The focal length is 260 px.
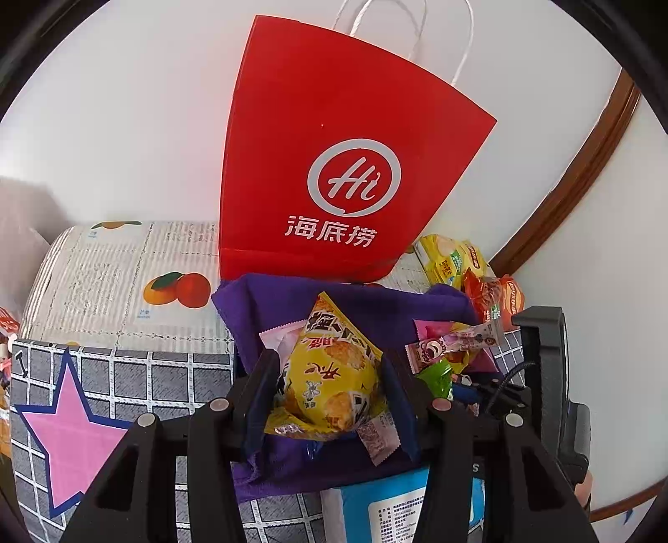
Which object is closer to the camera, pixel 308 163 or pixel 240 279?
pixel 308 163

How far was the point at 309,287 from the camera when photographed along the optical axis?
276mm

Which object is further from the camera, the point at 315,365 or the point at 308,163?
the point at 308,163

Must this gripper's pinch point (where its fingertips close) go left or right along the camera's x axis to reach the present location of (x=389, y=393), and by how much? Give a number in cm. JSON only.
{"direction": "right", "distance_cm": 2.4}

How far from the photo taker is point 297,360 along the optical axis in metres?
0.105

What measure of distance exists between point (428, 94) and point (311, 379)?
0.209 meters

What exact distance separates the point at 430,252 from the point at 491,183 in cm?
19.2

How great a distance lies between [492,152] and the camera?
1.057 ft

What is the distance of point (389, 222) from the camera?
0.257 meters

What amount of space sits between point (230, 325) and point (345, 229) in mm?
146

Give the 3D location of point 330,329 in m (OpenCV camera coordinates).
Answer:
(0.000, 0.018, 0.117)

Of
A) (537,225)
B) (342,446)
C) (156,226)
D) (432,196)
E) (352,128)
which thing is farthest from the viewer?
(537,225)

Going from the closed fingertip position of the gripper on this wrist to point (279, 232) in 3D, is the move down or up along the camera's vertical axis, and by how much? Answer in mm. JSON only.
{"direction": "up", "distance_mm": 92}

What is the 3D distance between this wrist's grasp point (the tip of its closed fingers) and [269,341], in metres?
0.127

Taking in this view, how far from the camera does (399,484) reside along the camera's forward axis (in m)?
0.156

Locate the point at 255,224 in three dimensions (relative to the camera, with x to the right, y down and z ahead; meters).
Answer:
(-0.070, -0.062, 0.232)

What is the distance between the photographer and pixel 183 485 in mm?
143

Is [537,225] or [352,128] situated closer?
[352,128]

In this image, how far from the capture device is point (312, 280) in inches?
11.01

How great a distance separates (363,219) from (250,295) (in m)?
0.136

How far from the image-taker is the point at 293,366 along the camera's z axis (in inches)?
4.08

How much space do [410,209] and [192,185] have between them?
0.875 feet

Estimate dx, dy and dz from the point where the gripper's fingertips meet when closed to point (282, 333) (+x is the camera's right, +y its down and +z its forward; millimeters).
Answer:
(-47, 8, 118)

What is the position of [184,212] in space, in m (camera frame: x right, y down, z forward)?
(-0.203, -0.108, 0.306)

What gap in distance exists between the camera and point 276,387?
0.103 meters

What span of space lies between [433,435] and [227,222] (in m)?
0.229

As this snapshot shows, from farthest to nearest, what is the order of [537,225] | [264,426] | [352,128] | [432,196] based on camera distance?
[537,225] → [432,196] → [352,128] → [264,426]
